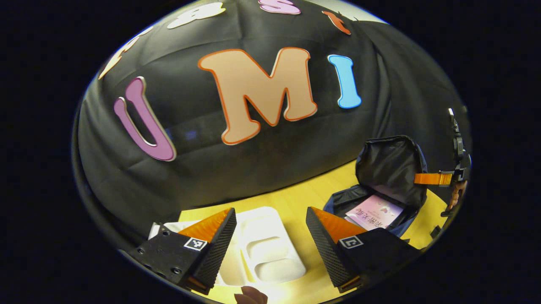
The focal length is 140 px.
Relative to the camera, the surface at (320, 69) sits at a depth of 370 millimetres.
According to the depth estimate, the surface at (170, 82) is 239 millimetres from the camera.
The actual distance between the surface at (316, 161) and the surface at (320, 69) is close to 419 millimetres.
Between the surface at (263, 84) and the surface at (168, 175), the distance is 466 millimetres.
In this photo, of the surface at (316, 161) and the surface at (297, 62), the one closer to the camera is the surface at (297, 62).
